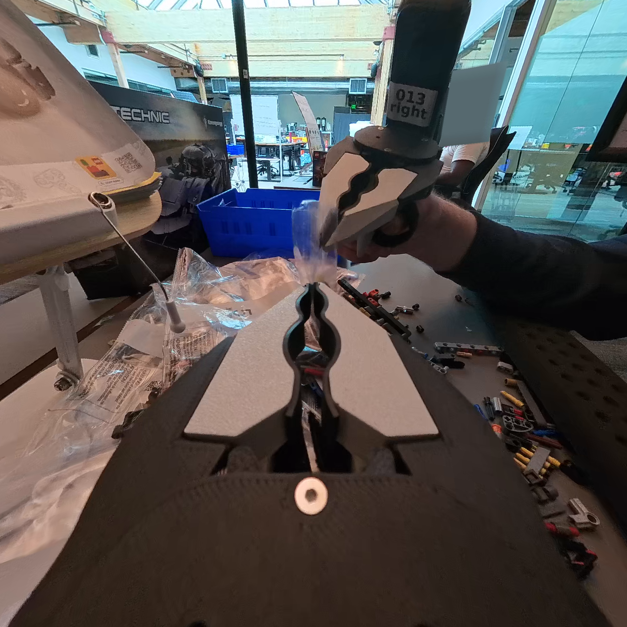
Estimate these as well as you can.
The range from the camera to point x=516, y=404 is 10.0 in.
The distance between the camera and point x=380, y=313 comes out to 13.3 in.
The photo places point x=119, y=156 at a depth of 7.4 in.
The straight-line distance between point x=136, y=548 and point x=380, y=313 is 12.5 in.
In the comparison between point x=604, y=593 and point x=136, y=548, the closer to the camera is point x=136, y=548.
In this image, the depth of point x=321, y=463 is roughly 7.9 in.
